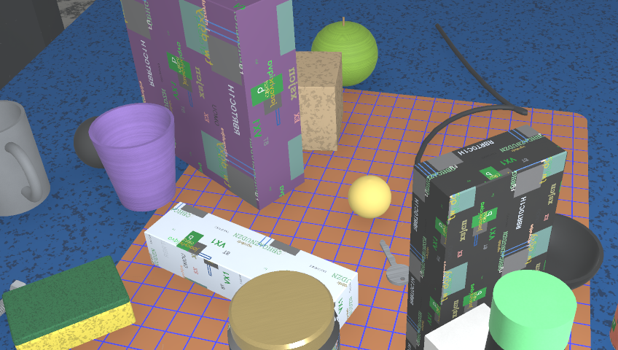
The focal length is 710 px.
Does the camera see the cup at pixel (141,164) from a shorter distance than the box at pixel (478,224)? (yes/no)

No

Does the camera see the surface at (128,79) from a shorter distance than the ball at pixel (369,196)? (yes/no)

No

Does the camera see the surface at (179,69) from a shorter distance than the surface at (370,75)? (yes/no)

Yes

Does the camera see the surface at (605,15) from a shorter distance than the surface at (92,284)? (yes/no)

No

